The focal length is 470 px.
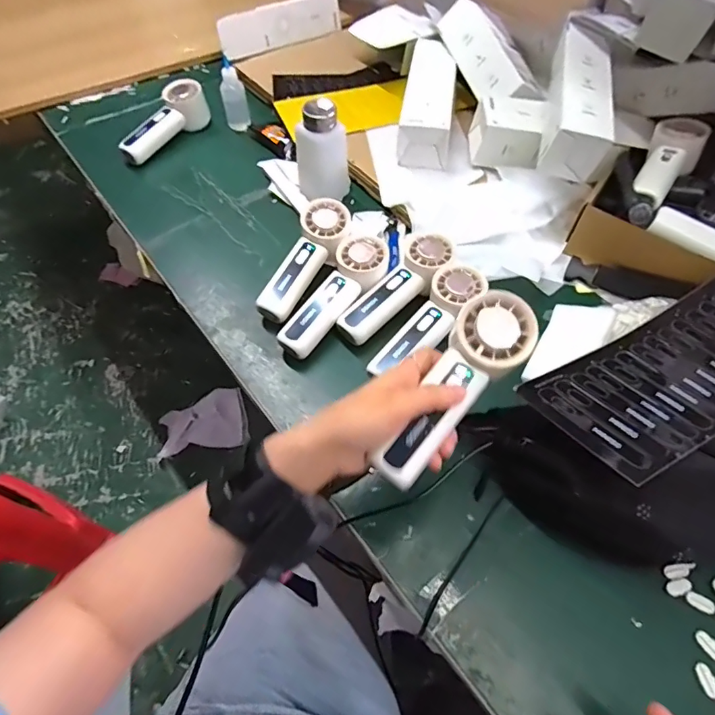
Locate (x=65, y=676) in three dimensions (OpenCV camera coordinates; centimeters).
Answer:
(-16.5, 18.0, 27.5)

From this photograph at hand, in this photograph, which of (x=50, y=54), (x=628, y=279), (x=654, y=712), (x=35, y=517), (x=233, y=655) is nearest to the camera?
(x=654, y=712)

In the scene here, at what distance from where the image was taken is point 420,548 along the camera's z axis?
39.9 centimetres

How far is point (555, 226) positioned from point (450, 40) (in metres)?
0.340

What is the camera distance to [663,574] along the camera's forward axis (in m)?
0.384

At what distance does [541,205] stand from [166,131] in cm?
54.5

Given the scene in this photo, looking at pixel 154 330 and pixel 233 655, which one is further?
pixel 154 330

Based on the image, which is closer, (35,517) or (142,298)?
(35,517)

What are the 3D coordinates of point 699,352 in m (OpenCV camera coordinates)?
(0.306, -0.005, 0.419)

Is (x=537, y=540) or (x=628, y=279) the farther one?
(x=628, y=279)

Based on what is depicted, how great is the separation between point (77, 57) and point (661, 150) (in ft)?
3.357

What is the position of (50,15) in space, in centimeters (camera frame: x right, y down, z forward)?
(-62.5, -69.7, 95.0)

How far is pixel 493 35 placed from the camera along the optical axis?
64.2 cm

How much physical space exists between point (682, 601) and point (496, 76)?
2.106 feet

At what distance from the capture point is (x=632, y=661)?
14.05 inches

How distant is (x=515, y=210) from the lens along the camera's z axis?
60.6 centimetres

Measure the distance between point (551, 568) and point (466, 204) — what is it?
0.440m

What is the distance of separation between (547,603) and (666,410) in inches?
7.04

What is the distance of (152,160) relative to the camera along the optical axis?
27.44 inches

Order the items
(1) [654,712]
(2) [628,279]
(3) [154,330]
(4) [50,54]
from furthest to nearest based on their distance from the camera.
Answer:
(3) [154,330]
(4) [50,54]
(2) [628,279]
(1) [654,712]

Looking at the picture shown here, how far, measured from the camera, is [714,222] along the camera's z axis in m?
0.509

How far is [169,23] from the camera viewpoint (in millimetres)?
1012

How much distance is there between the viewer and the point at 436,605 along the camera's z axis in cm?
37.6
